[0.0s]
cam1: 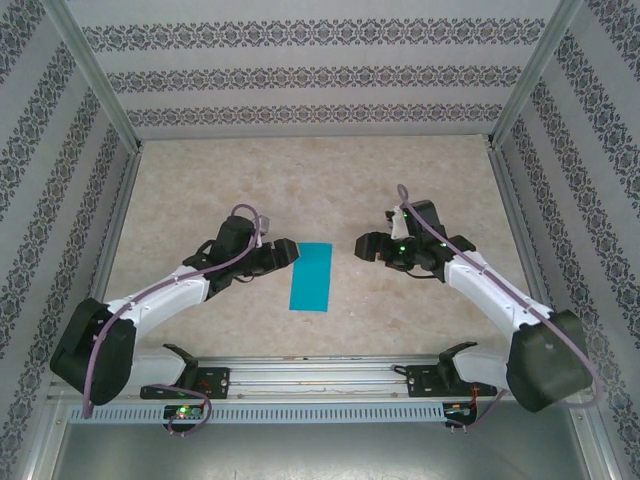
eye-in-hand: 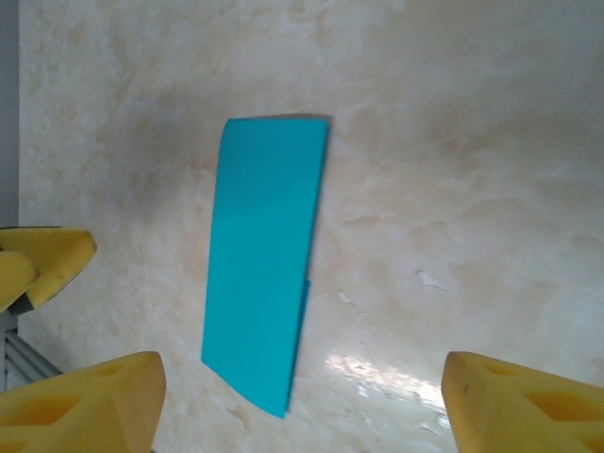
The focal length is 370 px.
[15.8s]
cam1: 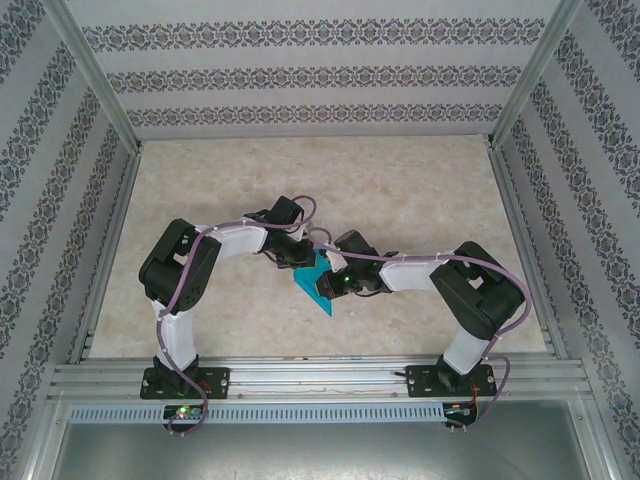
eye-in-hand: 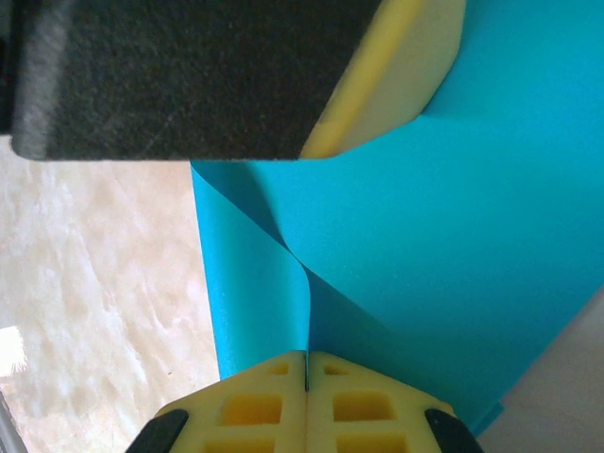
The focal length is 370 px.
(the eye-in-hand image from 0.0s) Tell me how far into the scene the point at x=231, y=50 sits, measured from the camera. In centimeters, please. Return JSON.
{"answer_cm": 27.7}
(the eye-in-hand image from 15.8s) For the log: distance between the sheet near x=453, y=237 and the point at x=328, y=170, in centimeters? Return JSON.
{"answer_cm": 3.3}
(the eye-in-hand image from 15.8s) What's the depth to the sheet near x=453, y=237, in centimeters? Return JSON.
{"answer_cm": 7.6}
